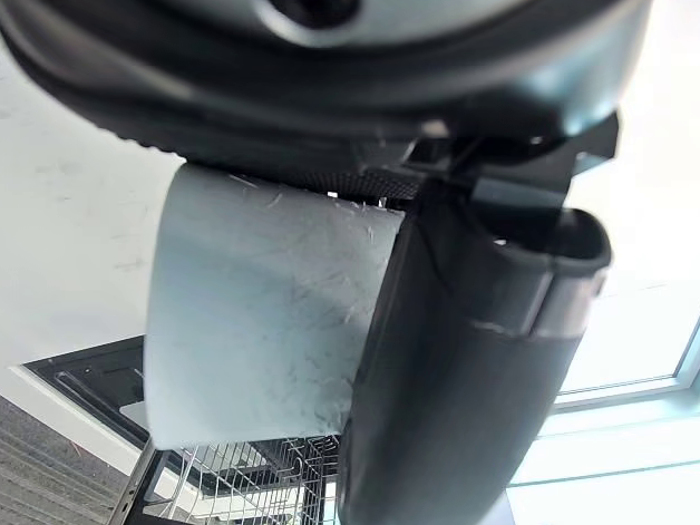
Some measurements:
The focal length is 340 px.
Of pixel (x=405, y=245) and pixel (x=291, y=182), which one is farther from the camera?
Pixel (x=291, y=182) is further away.

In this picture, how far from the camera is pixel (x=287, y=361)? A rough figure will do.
Roughly 0.09 m from the viewpoint.

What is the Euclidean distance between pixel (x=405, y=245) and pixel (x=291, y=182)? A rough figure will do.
Roughly 0.04 m.

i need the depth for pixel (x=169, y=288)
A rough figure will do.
It's roughly 0.08 m from the lens.

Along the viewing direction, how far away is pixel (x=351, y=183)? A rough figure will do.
Around 0.09 m.

